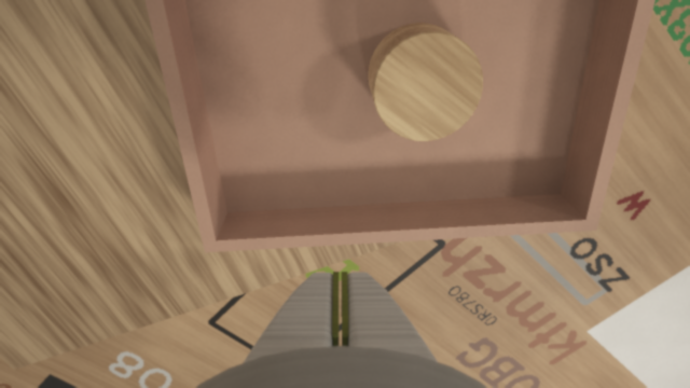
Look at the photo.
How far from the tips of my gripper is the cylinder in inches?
That's about 2.8 in.

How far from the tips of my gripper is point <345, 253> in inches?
That's about 2.4 in.

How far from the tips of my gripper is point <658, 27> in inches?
That's about 5.9 in.

